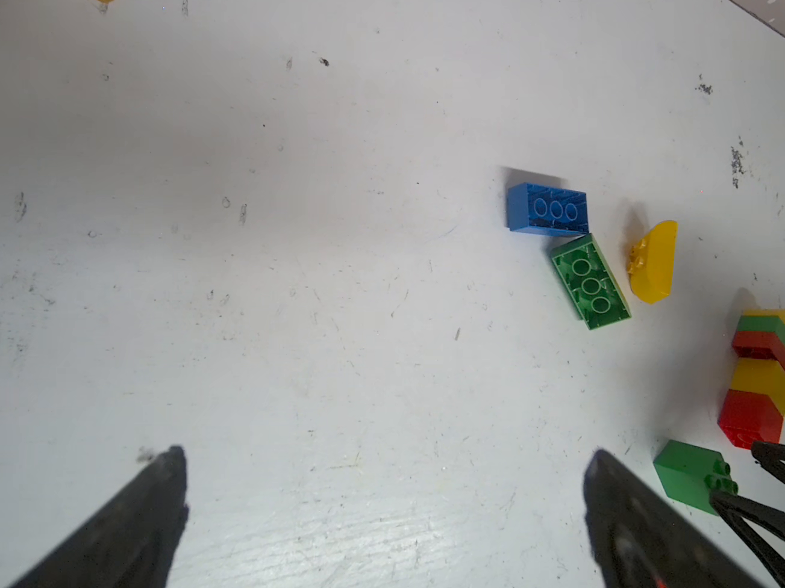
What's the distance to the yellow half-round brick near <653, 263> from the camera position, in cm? 33.9 cm.
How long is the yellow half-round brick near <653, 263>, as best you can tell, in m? 0.061 m.
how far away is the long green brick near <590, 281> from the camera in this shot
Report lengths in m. 0.317 m.
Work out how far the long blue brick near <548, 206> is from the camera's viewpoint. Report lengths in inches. 12.0 in.
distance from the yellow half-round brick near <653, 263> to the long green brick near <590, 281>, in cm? 7.0 cm.
